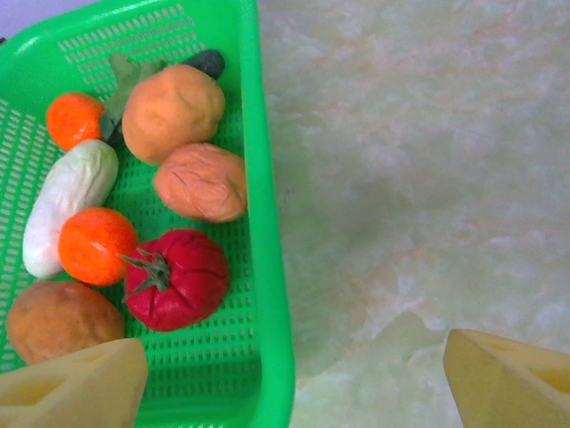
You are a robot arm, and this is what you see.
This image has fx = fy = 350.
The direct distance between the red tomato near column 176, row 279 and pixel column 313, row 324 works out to 10.4cm.
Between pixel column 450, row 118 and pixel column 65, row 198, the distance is 33.3cm.
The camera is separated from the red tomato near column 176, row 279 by 22.1cm.
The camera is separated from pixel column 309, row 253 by 27.7cm.
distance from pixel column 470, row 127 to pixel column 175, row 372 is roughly 30.6cm
